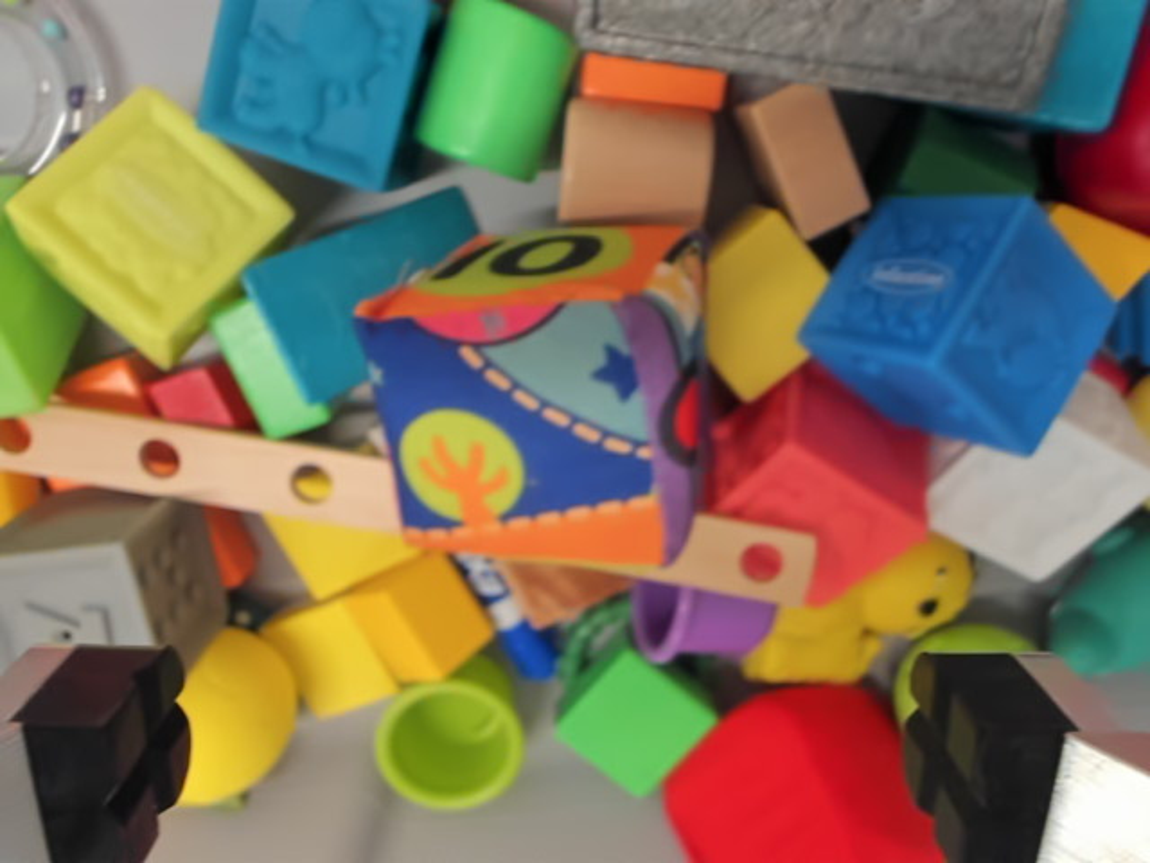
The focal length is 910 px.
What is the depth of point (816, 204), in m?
0.280
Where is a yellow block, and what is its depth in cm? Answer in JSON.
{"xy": [768, 279], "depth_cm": 28.7}
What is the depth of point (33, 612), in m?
0.283
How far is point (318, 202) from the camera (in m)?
0.320
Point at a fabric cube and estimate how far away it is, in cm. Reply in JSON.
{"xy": [532, 367], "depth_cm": 22.2}
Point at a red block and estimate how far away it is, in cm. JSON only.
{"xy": [809, 459], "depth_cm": 27.9}
